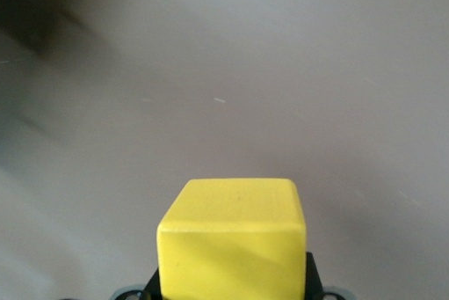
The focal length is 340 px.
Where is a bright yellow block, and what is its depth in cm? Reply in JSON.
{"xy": [232, 233], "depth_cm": 11.3}
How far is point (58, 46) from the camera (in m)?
0.462
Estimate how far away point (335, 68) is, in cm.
41.6
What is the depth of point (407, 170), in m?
0.431
